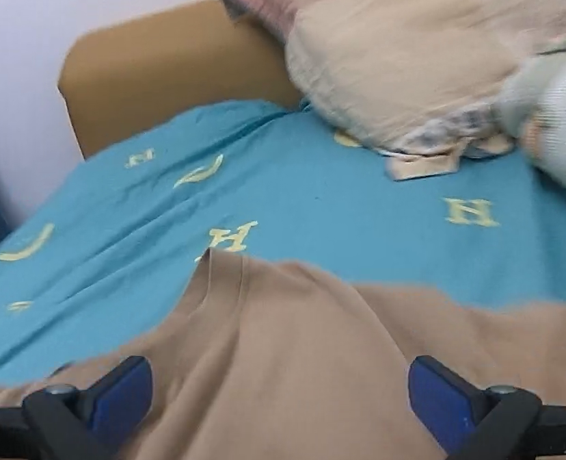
Q: The point at <170, 237> closer than the point at <122, 205>? Yes or no?
A: Yes
Q: The point at <26, 172> closer than the point at <42, 296>? Yes or no?
A: No
Q: The point at <426, 405> closer than the point at <273, 228>? Yes or no?
A: Yes
Q: Depth to the point at <441, 214>, please. Answer in centimeters. No need to be exact.
A: 40 cm
